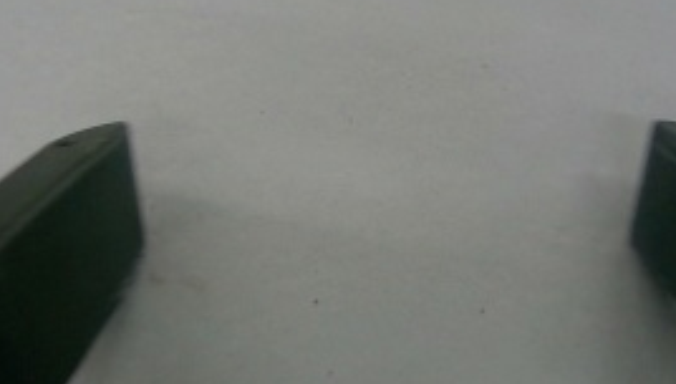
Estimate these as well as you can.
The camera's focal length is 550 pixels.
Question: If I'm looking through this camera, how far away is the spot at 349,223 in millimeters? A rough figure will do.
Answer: 117

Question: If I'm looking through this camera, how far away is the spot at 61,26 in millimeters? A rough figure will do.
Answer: 132

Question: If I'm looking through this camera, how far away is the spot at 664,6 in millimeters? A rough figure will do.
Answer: 135

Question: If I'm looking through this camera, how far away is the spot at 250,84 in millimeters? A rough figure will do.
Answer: 127

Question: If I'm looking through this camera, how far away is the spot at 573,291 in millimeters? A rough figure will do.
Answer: 112

